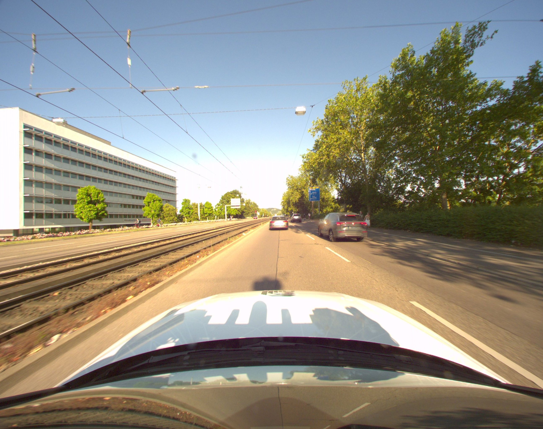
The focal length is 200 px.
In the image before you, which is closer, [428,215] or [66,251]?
[66,251]

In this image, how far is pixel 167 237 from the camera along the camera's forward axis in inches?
671

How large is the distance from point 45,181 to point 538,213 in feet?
237

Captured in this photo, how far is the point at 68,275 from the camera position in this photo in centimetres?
564

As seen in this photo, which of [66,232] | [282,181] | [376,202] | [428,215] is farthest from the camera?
[282,181]

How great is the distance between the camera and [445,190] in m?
16.0

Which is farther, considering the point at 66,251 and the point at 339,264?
the point at 66,251

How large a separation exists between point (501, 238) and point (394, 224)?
25.2 feet

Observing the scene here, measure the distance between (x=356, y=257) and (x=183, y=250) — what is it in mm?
7931

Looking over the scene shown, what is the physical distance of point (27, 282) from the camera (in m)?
5.46

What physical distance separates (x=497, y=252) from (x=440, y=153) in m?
8.12

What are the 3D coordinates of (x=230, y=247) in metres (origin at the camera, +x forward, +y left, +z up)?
(9.42, 2.06, -1.57)

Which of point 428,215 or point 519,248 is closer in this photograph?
point 519,248

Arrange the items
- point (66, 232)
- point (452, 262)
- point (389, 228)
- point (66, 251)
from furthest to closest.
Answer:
point (66, 232), point (389, 228), point (66, 251), point (452, 262)

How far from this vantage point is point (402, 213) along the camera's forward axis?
16.1 metres

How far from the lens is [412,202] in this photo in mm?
17351

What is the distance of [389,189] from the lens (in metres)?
19.8

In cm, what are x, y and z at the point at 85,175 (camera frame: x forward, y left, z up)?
(5526, 5163, 1010)

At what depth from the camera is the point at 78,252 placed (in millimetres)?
9768

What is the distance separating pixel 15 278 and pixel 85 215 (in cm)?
3031

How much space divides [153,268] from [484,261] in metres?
9.87

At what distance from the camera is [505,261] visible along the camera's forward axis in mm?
5955

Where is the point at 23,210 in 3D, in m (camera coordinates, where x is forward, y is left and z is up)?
(42.26, 52.35, 0.55)
